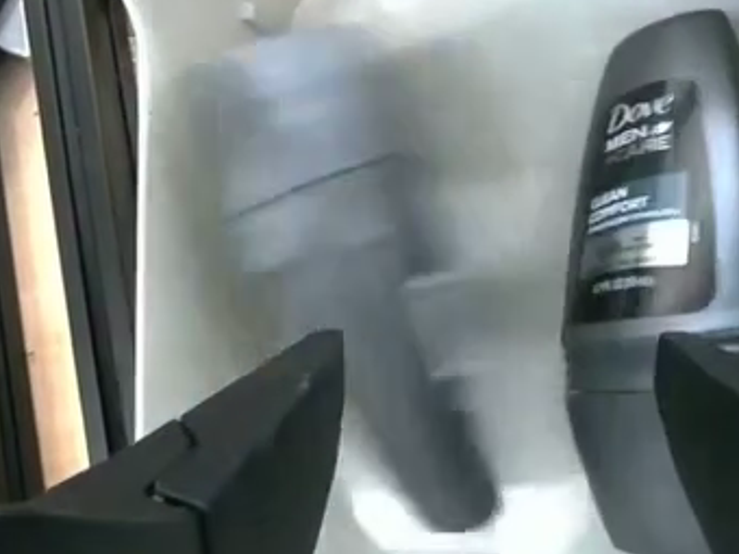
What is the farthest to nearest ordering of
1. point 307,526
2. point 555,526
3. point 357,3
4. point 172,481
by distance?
point 357,3, point 555,526, point 307,526, point 172,481

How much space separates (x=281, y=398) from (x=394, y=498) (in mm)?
105

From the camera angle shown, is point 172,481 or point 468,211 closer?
point 172,481

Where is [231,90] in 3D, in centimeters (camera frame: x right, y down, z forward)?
(-2.9, -4.0, 15.2)

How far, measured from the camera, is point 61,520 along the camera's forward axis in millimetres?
43

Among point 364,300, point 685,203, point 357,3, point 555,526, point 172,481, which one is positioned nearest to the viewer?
point 172,481

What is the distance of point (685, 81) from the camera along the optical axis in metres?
0.128

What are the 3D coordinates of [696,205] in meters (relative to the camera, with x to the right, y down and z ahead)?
(0.059, -0.013, 0.121)

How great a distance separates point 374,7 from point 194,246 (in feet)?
0.278

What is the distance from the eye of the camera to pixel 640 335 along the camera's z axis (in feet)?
0.406

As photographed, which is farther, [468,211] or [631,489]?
[468,211]

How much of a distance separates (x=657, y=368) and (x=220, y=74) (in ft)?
0.356

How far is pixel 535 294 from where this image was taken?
6.67 inches

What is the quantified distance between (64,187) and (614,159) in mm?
149

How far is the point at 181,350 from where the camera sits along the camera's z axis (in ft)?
0.505

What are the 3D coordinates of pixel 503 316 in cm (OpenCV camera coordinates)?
(3.3, 0.9, 17.1)

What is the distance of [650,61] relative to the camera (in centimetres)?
13.4

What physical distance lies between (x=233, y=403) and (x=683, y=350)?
0.196ft

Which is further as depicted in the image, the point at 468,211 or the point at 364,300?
the point at 468,211

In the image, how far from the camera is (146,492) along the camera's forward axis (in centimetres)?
6.3

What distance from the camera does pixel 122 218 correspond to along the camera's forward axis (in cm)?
19.8

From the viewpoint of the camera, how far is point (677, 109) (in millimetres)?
127

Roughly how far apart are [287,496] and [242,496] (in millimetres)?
14
